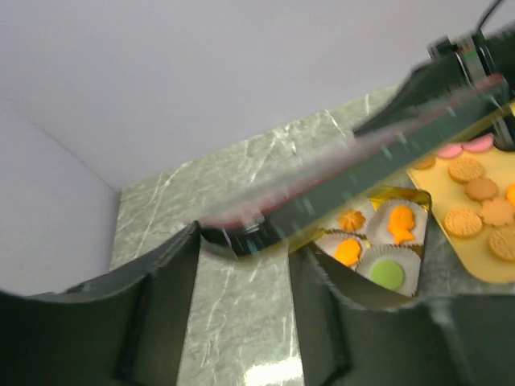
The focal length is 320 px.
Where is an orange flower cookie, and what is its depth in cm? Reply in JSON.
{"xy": [401, 223], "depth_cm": 47.6}
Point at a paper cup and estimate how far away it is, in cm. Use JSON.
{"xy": [401, 255], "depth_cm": 46.3}
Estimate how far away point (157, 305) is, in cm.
8.7
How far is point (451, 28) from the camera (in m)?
0.585
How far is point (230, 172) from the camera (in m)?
0.692
